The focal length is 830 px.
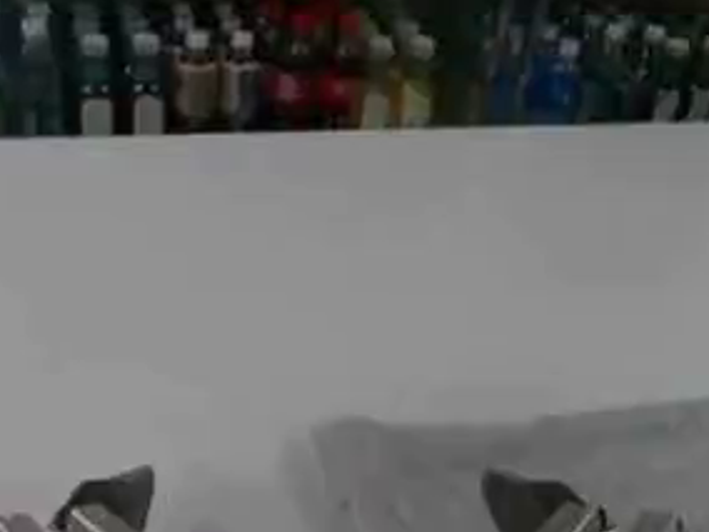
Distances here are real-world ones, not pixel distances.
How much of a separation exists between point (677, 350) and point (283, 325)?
162 mm

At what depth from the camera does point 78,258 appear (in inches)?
13.32

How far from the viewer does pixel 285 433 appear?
0.903 ft

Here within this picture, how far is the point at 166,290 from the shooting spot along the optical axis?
33.0 centimetres

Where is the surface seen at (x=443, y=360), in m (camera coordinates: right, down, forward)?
(0.033, 0.036, 0.320)

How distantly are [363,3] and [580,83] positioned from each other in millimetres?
390

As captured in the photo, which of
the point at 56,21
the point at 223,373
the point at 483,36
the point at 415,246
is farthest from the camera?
the point at 483,36

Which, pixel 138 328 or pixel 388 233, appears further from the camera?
pixel 388 233

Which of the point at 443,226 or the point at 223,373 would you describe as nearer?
the point at 223,373

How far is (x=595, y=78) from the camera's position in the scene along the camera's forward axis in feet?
4.707

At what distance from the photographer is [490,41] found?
1250 millimetres

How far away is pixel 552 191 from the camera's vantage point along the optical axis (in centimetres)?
45.2

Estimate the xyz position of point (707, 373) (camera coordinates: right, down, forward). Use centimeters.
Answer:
(13.9, 4.3, 34.1)

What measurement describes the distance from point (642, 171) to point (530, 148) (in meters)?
0.064

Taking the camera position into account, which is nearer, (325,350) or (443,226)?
(325,350)

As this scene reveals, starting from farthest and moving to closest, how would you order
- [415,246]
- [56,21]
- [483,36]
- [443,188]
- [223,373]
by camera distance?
[483,36]
[56,21]
[443,188]
[415,246]
[223,373]

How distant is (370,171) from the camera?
441mm

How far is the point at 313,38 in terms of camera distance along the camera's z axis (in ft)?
4.000

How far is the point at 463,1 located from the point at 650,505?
1.137 meters

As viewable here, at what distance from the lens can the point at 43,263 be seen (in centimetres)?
33.1

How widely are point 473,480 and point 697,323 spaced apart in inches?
6.01

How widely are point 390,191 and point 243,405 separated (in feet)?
0.578

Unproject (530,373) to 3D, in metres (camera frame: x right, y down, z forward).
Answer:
(0.066, 0.041, 0.323)
